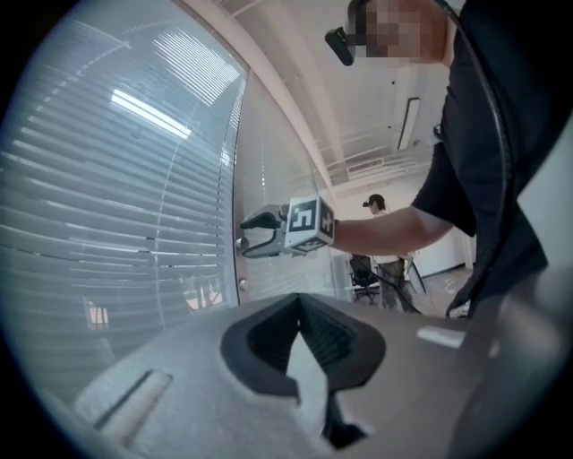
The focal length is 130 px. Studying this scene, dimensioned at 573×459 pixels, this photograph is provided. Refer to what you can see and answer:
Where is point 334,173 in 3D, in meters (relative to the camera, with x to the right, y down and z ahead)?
(1.093, -1.333, 3.114)

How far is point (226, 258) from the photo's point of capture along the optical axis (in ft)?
1.001

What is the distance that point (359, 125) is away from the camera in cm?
200.6

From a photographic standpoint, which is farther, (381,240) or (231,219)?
(231,219)

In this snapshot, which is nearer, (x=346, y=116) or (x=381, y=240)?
(x=381, y=240)

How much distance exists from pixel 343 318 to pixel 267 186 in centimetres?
56.2

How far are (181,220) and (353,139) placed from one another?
122.66 inches

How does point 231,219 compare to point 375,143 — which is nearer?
point 231,219

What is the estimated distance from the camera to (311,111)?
1.779 m

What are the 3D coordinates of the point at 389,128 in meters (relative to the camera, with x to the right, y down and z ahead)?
(1.972, -1.973, 1.971)

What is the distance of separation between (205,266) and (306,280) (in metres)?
0.520

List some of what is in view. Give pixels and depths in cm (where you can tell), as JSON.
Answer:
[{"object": "knob", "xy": [239, 244], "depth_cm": 33.7}, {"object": "person", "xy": [376, 203]}]

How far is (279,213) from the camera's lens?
0.912ft

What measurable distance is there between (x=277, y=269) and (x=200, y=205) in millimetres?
323

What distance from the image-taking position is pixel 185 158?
24.9 centimetres

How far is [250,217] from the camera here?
1.011 ft

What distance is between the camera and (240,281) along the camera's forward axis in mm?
318

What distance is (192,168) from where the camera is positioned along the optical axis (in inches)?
10.36
